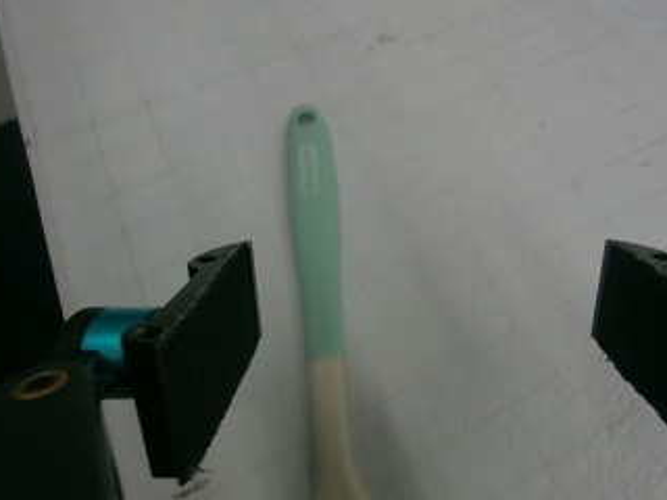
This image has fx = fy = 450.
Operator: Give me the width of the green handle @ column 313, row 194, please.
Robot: It's about 0.016 metres across.
